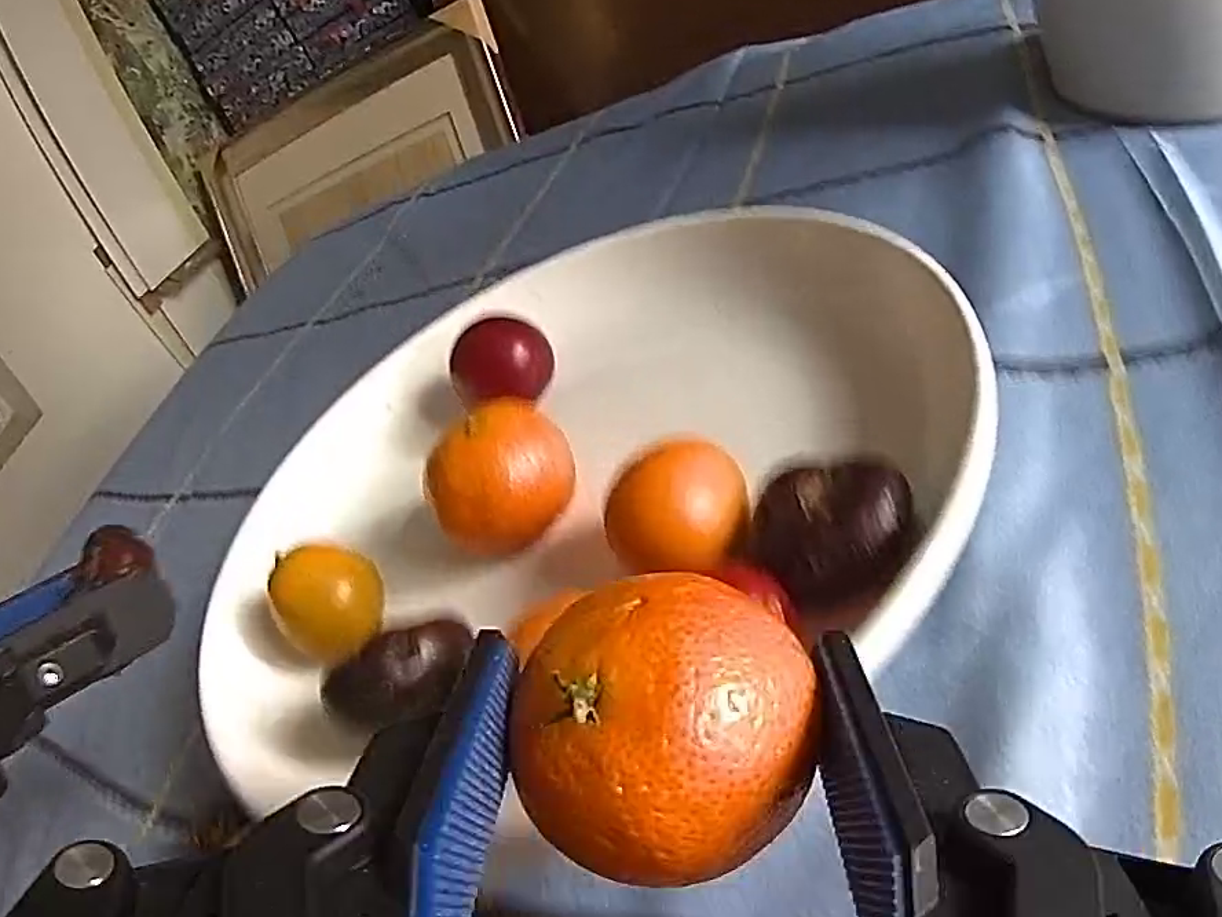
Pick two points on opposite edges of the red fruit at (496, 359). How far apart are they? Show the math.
True size ≈ 3.9 cm
Edge pixels: (448, 363), (553, 355)
Apparent size = √((553 - 448)² + (363 - 355)²) = 105 px
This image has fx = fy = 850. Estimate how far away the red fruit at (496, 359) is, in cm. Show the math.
Distance from the camera = focal length · true size / apparent size = 850 · 3.9 / 105 = 31.6 cm
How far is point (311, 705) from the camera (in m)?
0.24
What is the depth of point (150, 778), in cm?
26.3
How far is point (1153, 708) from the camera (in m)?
0.15
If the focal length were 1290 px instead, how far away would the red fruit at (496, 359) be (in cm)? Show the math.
Distance from the camera = focal length · true size / apparent size = 1290 · 3.9 / 105 = 47.9 cm
